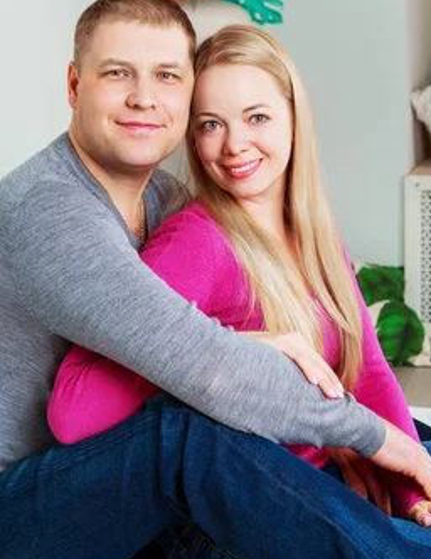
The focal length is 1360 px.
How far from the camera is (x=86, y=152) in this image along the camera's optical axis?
77.6 inches

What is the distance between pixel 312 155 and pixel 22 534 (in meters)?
0.74

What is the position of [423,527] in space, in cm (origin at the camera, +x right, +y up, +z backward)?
(29, -35, -193)

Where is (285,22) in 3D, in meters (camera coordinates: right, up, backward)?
(0.23, 0.85, -4.47)

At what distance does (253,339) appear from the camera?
1848 mm

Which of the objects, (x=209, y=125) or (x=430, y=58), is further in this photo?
(x=430, y=58)

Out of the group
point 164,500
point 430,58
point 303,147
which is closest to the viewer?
point 164,500

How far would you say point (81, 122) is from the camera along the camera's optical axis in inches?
77.0

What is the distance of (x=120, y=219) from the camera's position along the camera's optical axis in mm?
1986

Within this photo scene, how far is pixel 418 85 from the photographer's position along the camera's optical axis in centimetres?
479

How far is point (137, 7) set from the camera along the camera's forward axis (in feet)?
6.37

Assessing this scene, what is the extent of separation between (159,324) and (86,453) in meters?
0.20

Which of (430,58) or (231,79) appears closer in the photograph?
(231,79)

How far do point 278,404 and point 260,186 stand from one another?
0.43 meters

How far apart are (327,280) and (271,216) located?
0.14m

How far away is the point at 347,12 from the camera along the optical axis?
4.42m

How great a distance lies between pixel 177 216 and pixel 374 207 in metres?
2.54

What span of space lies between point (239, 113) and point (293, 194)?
0.18 metres

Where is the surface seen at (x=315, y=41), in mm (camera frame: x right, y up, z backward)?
(331, 787, -4474)

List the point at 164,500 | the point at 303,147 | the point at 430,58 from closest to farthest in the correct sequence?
the point at 164,500, the point at 303,147, the point at 430,58

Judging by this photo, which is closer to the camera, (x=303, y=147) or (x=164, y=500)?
(x=164, y=500)

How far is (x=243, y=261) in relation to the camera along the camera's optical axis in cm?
201

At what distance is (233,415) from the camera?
1.75 m
